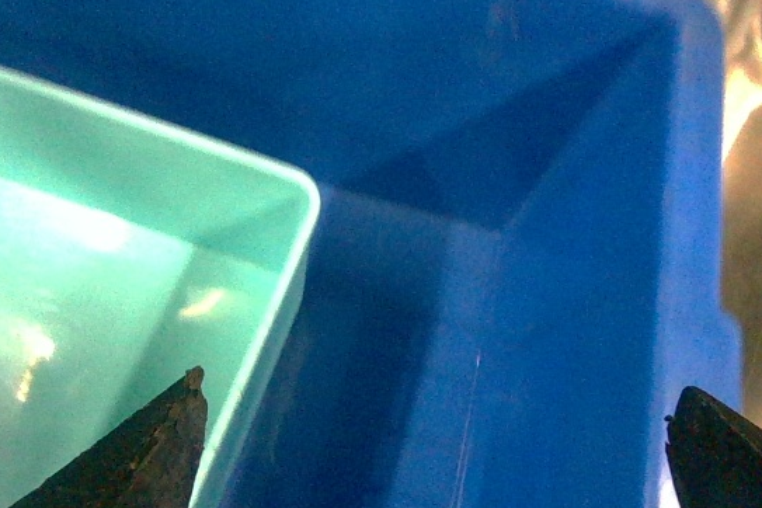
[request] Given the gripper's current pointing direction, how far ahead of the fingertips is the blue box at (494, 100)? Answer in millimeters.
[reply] Around 154mm forward.
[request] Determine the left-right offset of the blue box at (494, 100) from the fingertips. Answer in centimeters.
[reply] It comes to 3.2cm right.
